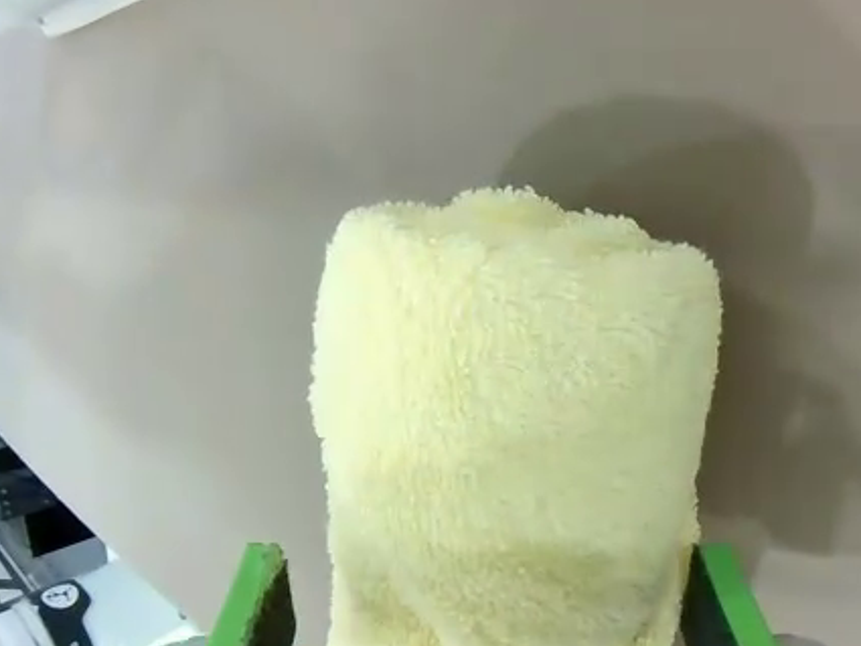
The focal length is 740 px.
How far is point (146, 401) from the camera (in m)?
0.321
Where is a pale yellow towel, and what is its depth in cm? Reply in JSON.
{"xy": [513, 462], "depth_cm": 11.8}
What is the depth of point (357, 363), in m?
0.121
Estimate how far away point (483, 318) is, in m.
0.114
